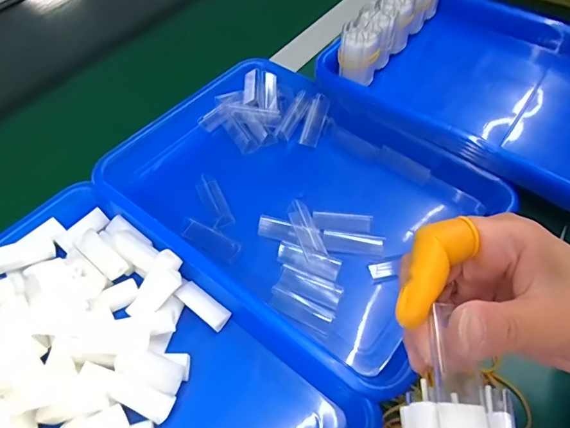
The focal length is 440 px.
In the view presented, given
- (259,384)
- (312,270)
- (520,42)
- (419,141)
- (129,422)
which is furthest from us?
(520,42)

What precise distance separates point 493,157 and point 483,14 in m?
0.27

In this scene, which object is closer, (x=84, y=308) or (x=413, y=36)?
(x=84, y=308)

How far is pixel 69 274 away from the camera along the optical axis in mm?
343

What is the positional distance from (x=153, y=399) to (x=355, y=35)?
0.38 meters

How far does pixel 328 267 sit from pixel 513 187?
0.632ft

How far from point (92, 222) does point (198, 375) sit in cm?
17.4

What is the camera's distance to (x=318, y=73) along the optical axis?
1.585ft

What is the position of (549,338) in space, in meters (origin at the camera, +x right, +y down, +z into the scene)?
(0.108, 0.051, 0.178)

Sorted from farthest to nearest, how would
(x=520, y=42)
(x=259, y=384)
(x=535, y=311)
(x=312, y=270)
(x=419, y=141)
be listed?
(x=520, y=42)
(x=419, y=141)
(x=312, y=270)
(x=259, y=384)
(x=535, y=311)

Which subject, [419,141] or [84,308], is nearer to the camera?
[84,308]

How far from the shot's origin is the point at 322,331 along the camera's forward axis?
34.2cm

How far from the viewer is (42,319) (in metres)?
0.32

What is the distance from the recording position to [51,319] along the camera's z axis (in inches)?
12.49

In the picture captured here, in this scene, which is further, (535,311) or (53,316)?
(53,316)

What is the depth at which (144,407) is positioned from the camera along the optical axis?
11.71 inches

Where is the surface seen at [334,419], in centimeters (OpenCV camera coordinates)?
(3.5, 14.5, 30.9)

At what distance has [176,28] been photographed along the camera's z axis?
145.3cm

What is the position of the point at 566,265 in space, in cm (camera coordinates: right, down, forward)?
(12.4, 2.3, 19.3)

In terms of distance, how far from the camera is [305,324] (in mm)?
345

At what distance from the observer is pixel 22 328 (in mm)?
315

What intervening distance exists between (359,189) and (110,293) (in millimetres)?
264

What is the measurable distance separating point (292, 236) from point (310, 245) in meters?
0.02
